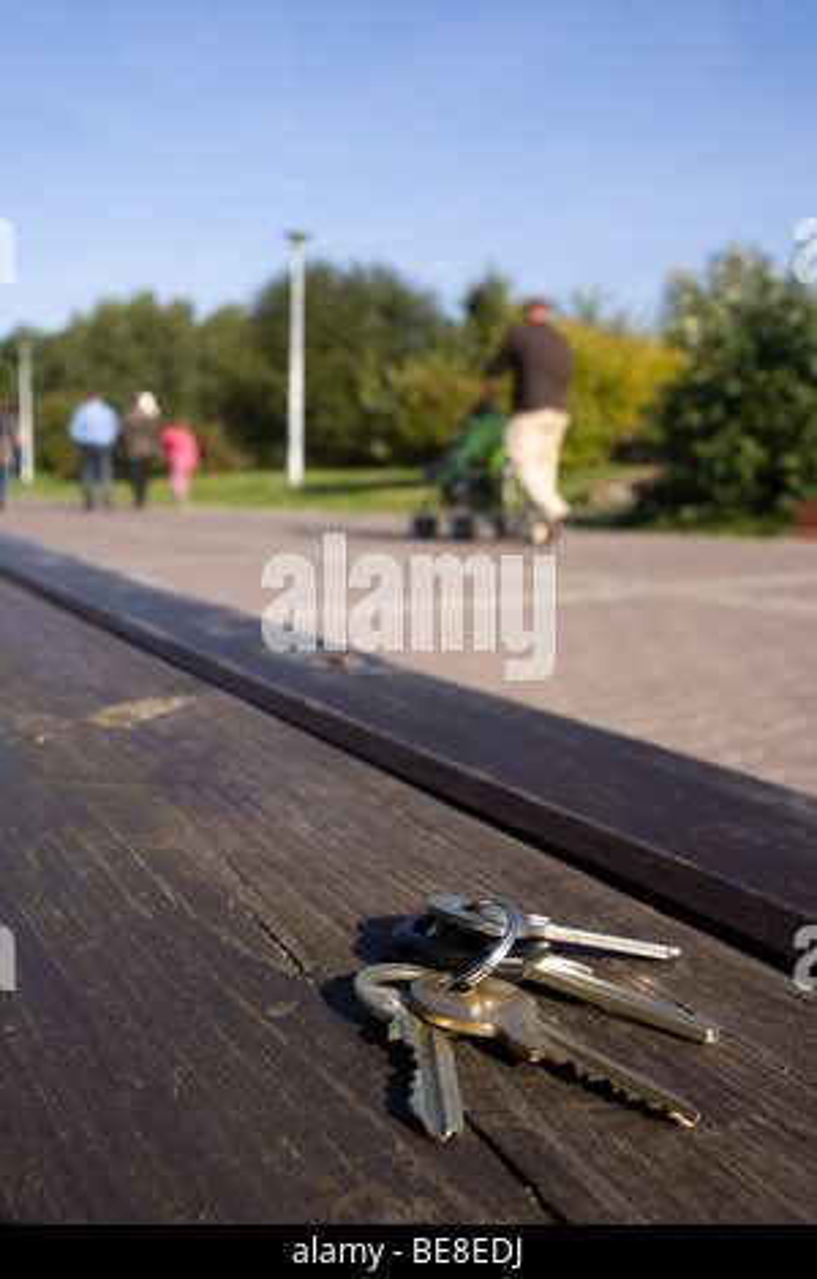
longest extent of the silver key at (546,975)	6.8 centimetres
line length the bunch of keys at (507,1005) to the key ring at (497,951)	1.1 centimetres
